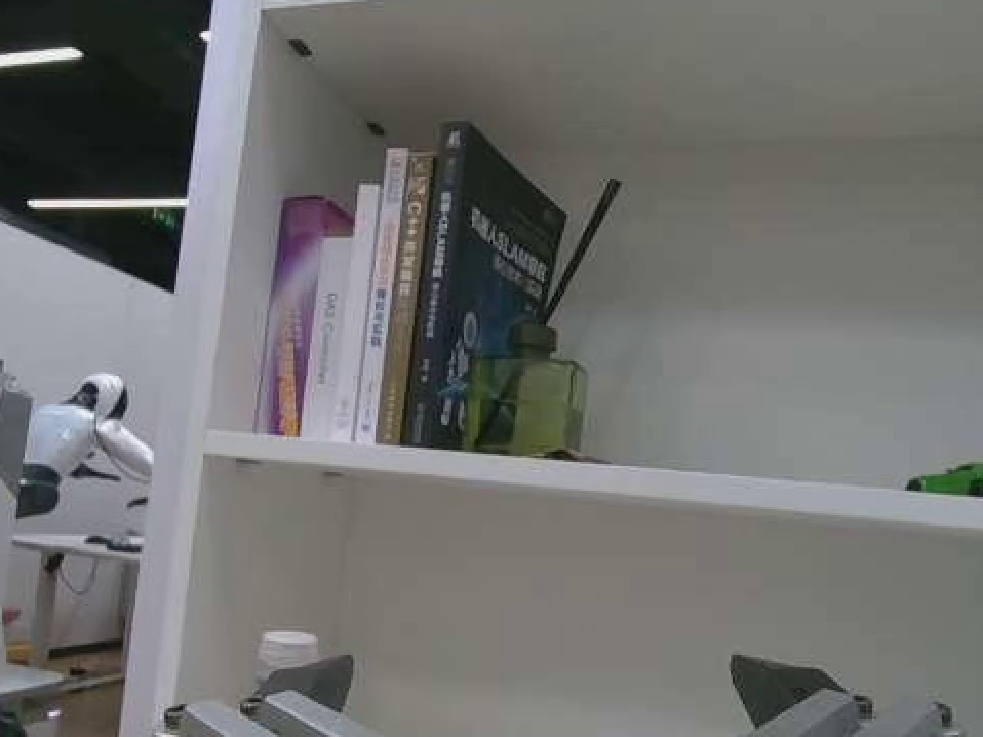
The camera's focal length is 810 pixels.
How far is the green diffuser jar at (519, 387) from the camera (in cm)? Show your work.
True span ~ 9.3 cm
Edges: (471, 384), (583, 393)
Span in pixels = sqrt((583 - 471)**2 + (393 - 384)**2) = 112 px
Depth = focal length * true span / span in pixels = 810 * 9.3 / 112 = 67.3 cm
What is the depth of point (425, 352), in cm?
61.5
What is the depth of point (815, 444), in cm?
70.4
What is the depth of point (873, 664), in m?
0.678
